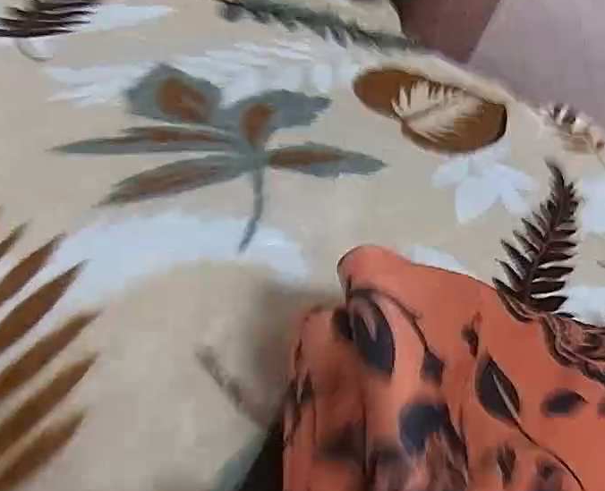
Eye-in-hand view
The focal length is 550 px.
Input: What's the camera depth reading for point (236, 128)?
Output: It's roughly 308 mm from the lens.
Input: What's the camera depth reading for point (410, 0)?
Output: It's roughly 545 mm from the lens.
Input: What's the camera depth reading for point (457, 299)?
Output: It's roughly 190 mm from the lens.
Input: What's the camera depth reading for point (590, 376)?
Output: It's roughly 203 mm from the lens.
Input: What's the camera depth reading for point (568, 101)?
Output: It's roughly 560 mm from the lens.
Input: What's the camera depth reading for point (318, 459)?
Output: It's roughly 151 mm from the lens.
Input: Estimate the camera's range to point (102, 174).
Output: I'd estimate 252 mm.
